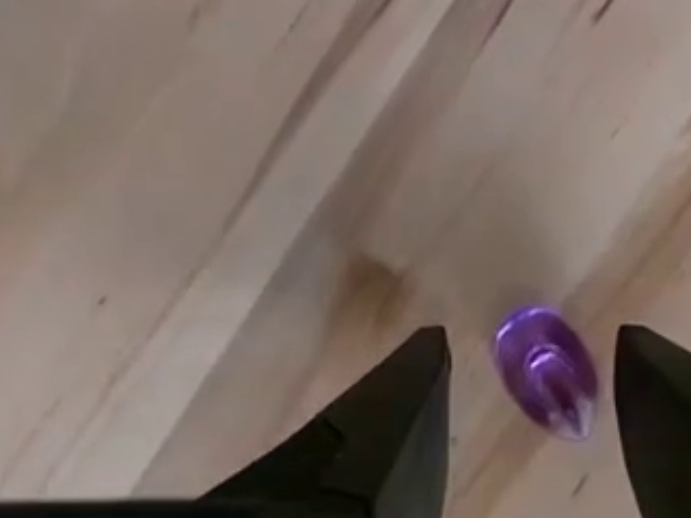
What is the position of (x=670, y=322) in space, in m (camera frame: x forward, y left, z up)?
(0.115, -0.057, -0.011)

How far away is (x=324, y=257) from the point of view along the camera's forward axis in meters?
0.122

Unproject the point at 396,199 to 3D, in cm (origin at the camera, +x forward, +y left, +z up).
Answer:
(12.0, -0.9, 1.0)

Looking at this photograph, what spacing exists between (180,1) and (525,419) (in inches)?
3.65

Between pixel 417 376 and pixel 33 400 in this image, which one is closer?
pixel 417 376

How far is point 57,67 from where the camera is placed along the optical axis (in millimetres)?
126

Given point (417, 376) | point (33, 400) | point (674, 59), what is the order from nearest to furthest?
point (417, 376)
point (674, 59)
point (33, 400)

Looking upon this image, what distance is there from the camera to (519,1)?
0.375ft

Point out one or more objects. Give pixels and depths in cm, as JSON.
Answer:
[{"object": "tiny purple trinket", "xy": [545, 372], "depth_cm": 11.6}]

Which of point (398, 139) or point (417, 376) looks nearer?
point (417, 376)

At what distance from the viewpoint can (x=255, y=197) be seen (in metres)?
0.123

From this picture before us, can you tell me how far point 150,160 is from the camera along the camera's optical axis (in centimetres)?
12.5

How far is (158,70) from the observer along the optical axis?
4.87 inches

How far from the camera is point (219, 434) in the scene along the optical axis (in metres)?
0.128

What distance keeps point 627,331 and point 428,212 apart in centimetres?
3.9

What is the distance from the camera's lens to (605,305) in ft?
0.382

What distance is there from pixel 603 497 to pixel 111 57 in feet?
0.374
